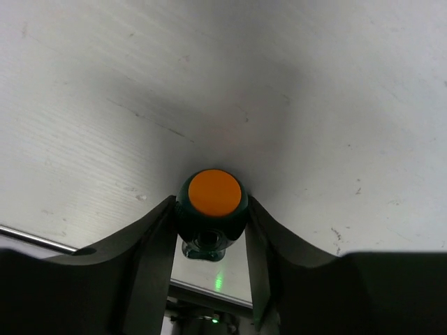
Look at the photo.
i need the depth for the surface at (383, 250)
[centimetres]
18.0 cm.

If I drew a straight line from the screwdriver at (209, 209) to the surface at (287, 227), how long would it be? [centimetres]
6.9 cm.

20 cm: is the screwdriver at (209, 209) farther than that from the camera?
No.

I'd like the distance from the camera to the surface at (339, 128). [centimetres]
10.8 cm.

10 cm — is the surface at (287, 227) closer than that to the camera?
No.

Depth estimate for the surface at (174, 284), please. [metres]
0.107 m.

